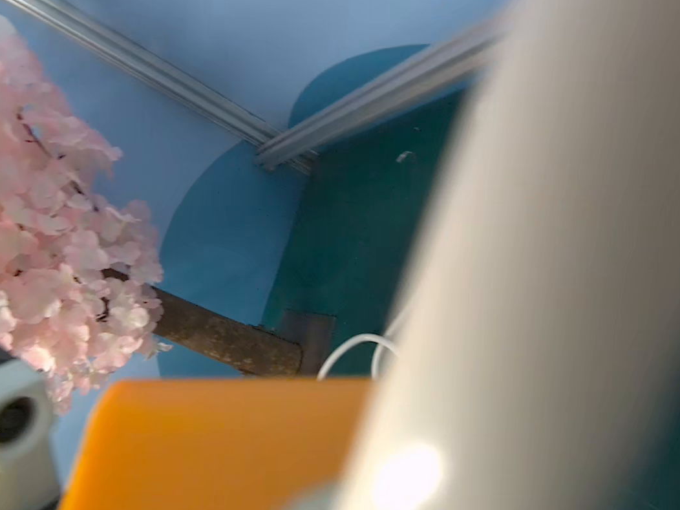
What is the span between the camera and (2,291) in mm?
328

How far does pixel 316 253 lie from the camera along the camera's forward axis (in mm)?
671

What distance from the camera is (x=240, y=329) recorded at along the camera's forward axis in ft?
1.864

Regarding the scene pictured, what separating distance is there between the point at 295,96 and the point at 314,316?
322 millimetres

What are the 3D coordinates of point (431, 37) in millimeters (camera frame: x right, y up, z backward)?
(91, 218, -518)

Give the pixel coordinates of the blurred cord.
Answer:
[564, 318]

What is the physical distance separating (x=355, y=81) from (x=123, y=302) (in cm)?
40.8

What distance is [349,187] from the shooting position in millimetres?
665

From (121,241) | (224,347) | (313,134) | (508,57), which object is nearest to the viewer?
(508,57)

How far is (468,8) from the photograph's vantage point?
0.472 meters

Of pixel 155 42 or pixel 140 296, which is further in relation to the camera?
pixel 155 42

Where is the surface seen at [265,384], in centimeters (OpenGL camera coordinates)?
(-1.4, -2.2, -7.7)

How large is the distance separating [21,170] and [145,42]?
0.352 meters

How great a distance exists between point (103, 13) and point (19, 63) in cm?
20.7

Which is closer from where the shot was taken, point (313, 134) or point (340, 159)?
point (313, 134)

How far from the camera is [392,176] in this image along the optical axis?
1.934 feet

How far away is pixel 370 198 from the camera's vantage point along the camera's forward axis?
2.010ft

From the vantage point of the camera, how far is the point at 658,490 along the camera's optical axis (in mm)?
276
